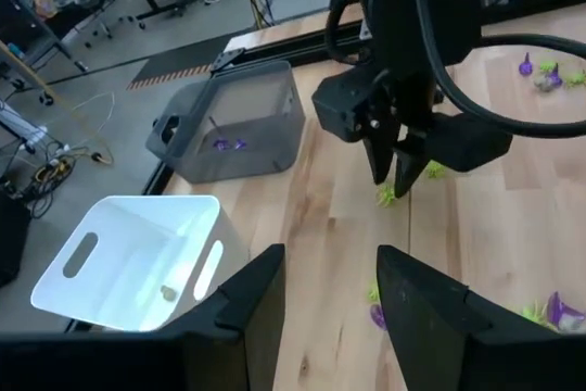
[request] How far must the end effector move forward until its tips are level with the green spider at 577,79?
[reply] roughly 0.303m
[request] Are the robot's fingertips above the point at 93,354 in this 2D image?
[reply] yes
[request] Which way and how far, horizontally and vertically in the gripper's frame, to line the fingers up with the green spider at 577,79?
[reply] right by 0.290m, up by 0.048m
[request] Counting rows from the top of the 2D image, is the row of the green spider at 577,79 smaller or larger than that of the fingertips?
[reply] smaller
